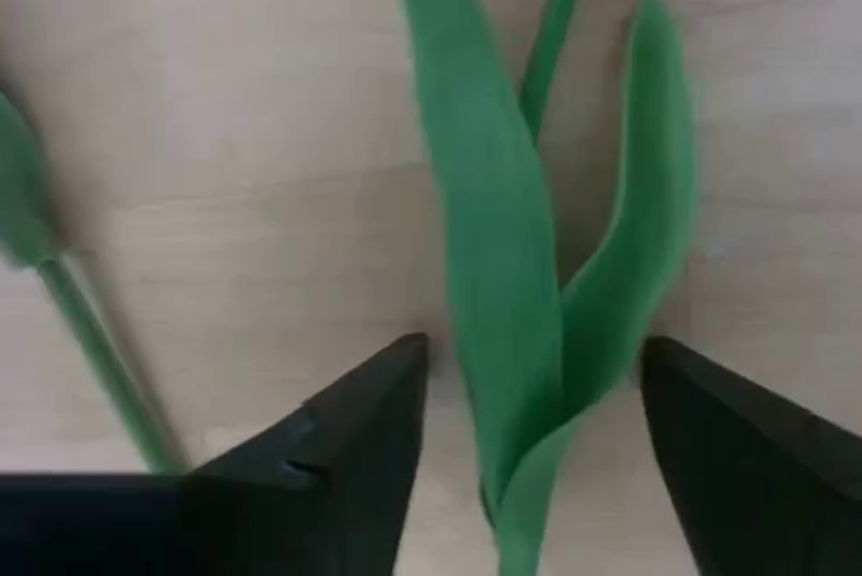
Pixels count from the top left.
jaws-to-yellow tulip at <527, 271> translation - 4 millimetres left; 23 millimetres up; 15 millimetres back
